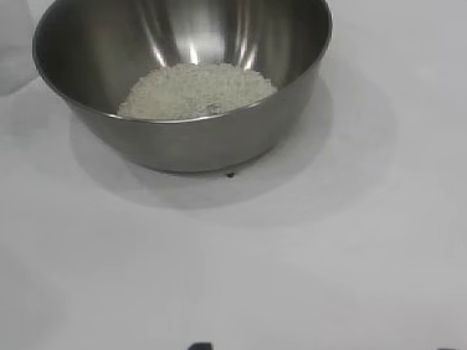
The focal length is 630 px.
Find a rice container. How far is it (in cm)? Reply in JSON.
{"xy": [181, 53], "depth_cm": 51.6}
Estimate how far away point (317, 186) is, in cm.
46.3
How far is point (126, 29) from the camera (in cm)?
49.1
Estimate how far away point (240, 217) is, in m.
0.443
